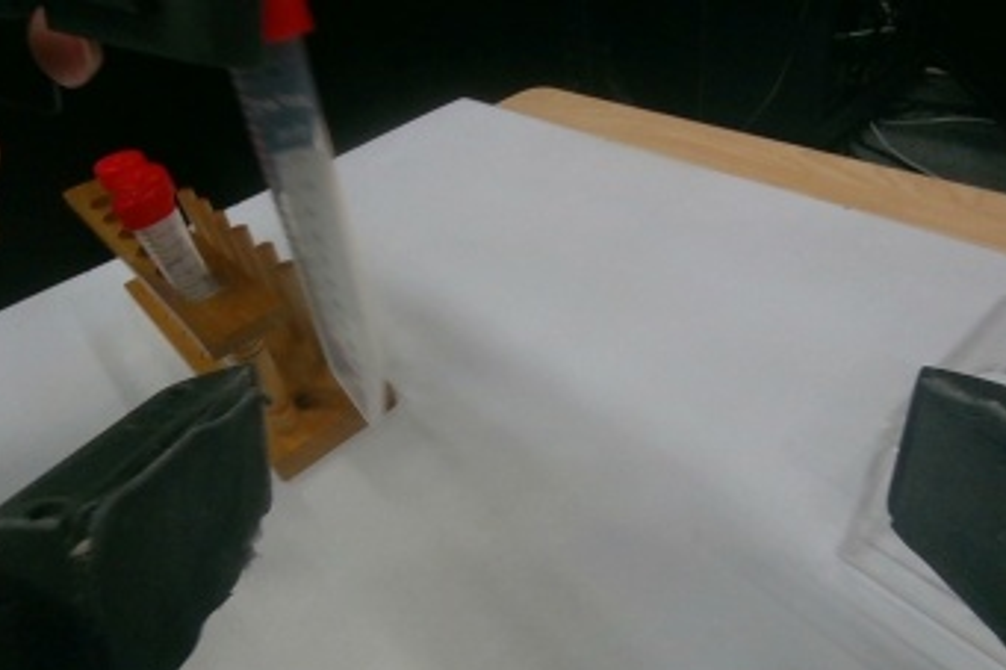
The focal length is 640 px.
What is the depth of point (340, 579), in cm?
25.8
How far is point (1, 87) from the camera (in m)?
0.159
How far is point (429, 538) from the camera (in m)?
0.265
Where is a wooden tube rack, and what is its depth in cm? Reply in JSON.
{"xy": [246, 326], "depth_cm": 25.3}
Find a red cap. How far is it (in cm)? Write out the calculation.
Position in the image: (146, 196)
Edge pixels: (118, 217), (170, 178)
Size in the image = sqrt((170 - 118)^2 + (217 - 178)^2) = 65 px
Real size ≈ 2.5 cm
Depth = focal length * real size / size in the image = 640 * 2.5 / 65 = 24.6 cm
